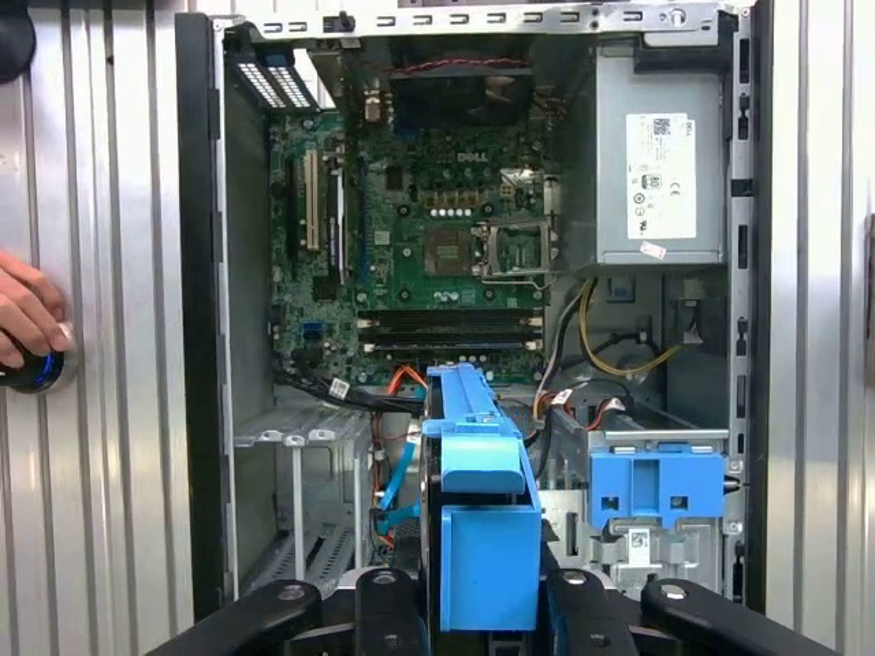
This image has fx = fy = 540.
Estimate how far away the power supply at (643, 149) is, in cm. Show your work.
Actual span ≈ 12.1 cm
Edges: (643, 70), (643, 264)
Apparent span = 264 - 70 = 194 px
Depth = focal length * actual span / apparent span = 540 * 12.1 / 194 = 33.7 cm
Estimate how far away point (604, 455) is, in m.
0.336
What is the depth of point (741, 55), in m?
0.324
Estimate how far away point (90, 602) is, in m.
0.522
